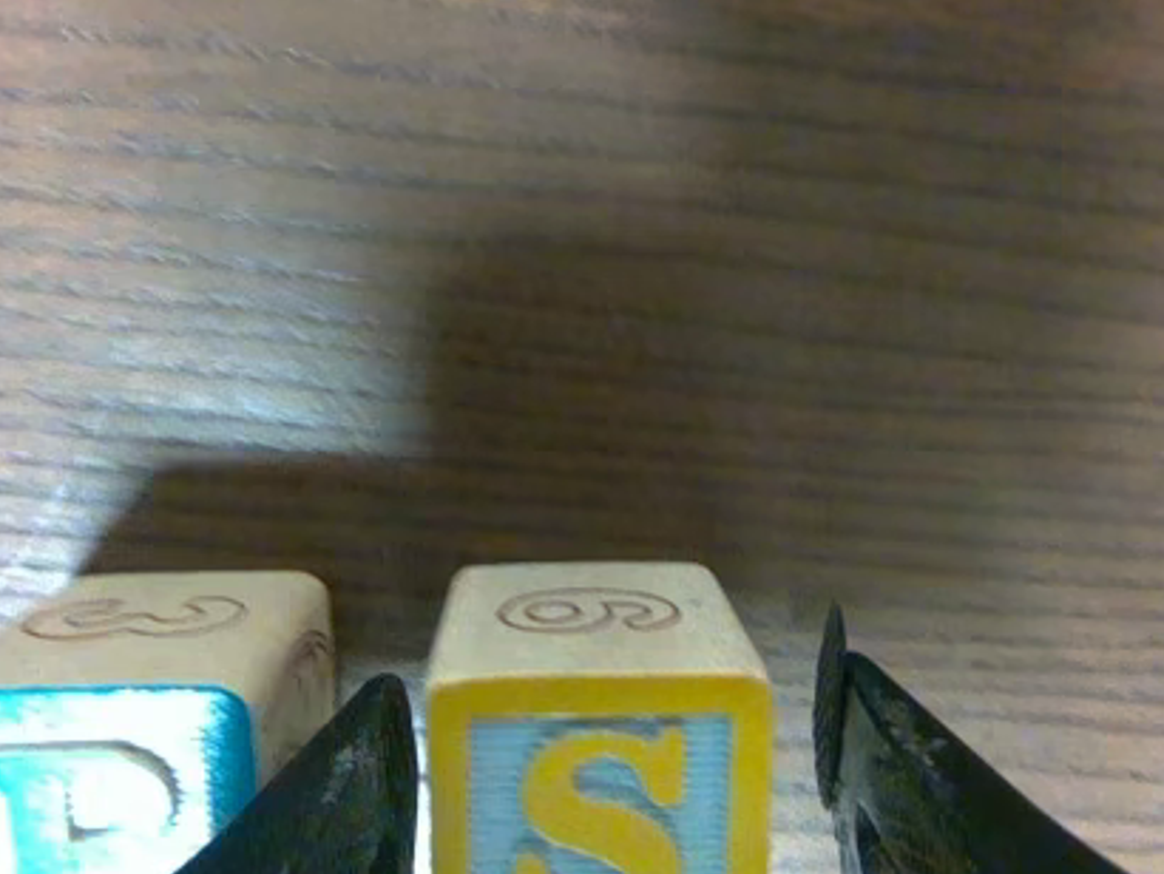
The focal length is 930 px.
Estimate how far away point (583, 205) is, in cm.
10.1
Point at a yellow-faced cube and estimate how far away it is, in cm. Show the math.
Location: (597, 690)
Edges: (429, 745), (770, 742)
Size in the image = sqrt((770 - 429)**2 + (745 - 742)**2) = 341 px
Actual size ~ 2.9 cm
Depth = focal length * actual size / size in the image = 930 * 2.9 / 341 = 7.9 cm
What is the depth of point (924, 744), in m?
0.074
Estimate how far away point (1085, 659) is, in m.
0.112
